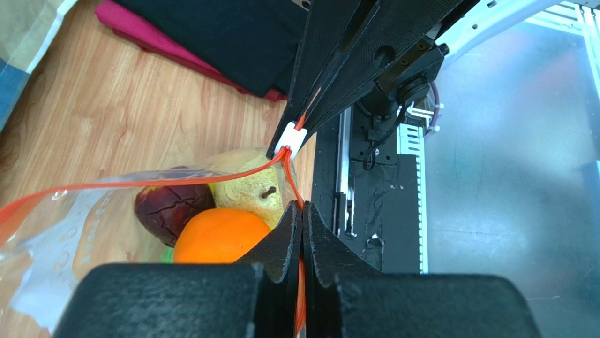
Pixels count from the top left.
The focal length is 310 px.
Give the straight-line distance between the dark fruit and the tool tip. Report lengths in metres. Roughly is fine.
=> 0.15 m, roughly.
Give the straight-line distance between the bag at (73, 228) and the tool tip. Report lengths in metres. Roughly is fine.
=> 0.33 m, roughly.
